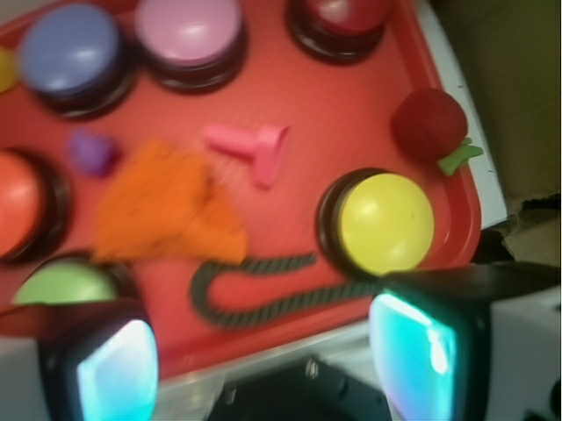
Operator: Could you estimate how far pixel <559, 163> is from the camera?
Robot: The camera is 20.9cm from pixel <559, 163>.
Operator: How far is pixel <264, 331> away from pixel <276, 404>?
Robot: Estimated: 4.8cm.
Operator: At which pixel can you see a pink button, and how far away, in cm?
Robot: <188, 29>, 20.1cm
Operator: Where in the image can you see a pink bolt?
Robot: <254, 146>
